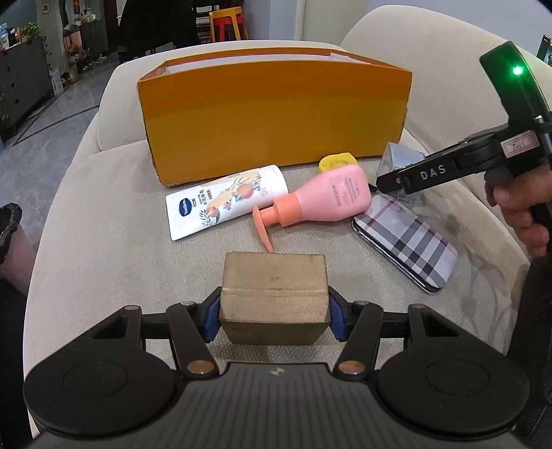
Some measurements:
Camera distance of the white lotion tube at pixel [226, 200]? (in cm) 21.4cm
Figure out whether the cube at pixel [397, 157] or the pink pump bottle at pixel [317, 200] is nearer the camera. the pink pump bottle
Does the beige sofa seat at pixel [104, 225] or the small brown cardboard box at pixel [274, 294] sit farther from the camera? the beige sofa seat
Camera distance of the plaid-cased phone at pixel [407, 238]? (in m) 0.199m
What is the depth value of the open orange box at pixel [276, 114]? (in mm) 224mm
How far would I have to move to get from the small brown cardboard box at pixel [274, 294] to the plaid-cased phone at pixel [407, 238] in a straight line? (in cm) 14.0cm
